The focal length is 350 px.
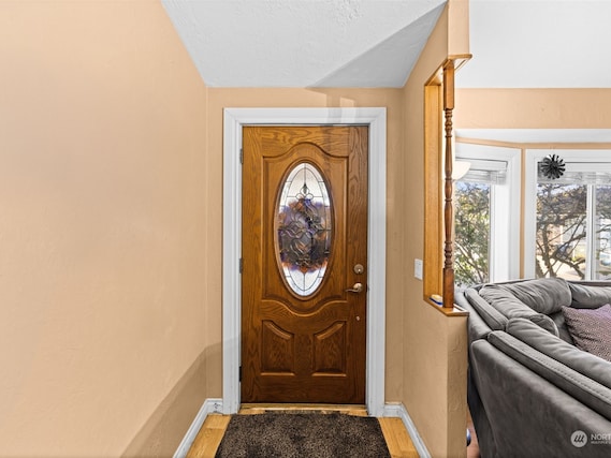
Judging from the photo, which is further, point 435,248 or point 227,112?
point 227,112

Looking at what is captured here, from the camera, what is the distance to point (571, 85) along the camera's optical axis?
2773mm

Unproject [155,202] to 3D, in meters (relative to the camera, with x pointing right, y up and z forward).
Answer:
(-0.68, 0.12, 1.59)

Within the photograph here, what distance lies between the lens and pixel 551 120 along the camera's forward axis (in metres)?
2.85

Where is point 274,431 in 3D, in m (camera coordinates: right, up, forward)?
(-0.19, -1.26, 2.17)

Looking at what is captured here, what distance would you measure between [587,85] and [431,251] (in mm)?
2201

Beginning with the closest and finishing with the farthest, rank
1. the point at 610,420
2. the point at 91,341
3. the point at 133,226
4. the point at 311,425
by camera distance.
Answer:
the point at 610,420 < the point at 91,341 < the point at 133,226 < the point at 311,425

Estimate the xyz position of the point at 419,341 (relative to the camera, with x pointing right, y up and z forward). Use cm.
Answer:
(66, -65, 202)

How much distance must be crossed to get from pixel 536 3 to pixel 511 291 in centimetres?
163

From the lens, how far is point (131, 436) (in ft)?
4.45

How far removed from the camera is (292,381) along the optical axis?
8.10 ft

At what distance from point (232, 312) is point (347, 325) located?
804 mm

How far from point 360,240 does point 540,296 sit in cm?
119

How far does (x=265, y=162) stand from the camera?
2.49 m

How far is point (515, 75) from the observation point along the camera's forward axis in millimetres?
2587

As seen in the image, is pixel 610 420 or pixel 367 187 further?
pixel 367 187

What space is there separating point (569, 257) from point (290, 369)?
2.84m

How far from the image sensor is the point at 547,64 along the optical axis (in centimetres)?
245

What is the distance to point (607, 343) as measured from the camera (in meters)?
2.05

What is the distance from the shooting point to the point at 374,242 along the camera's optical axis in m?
2.38

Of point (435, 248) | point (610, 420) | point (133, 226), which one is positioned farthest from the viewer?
point (435, 248)

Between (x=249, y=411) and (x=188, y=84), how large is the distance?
2151mm

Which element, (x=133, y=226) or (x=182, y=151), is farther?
(x=182, y=151)
